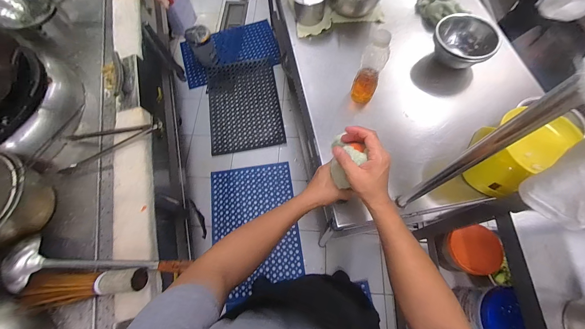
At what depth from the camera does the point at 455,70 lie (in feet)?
2.584

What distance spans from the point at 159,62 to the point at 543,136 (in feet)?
4.731

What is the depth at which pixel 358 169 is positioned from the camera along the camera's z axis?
42.6 centimetres

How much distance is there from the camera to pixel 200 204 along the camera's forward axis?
4.808 ft

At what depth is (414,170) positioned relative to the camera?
66.1cm

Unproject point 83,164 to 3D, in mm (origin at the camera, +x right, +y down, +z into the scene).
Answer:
(-631, 1, 756)

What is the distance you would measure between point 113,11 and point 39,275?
1.005 m

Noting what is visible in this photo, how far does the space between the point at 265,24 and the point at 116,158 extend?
175.2 cm

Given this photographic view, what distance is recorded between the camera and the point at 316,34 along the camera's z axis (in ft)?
2.794

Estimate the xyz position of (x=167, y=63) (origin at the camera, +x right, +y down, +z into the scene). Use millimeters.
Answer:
(-640, -520, 1284)

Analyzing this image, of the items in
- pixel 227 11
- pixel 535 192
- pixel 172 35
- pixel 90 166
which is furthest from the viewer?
pixel 227 11

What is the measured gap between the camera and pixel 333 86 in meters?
0.785

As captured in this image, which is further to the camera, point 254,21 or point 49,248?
point 254,21

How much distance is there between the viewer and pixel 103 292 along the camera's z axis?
0.570 m

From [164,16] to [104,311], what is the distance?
151.6cm

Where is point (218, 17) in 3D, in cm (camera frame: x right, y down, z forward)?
(-62.8, -125.4, 212.8)

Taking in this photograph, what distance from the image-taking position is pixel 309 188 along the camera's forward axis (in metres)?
0.537

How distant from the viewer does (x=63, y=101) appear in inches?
31.77

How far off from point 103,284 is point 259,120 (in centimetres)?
128.6

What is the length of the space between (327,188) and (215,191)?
1.118 metres

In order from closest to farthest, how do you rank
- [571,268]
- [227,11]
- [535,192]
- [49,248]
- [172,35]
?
1. [535,192]
2. [571,268]
3. [49,248]
4. [172,35]
5. [227,11]

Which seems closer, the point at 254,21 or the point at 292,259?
the point at 292,259
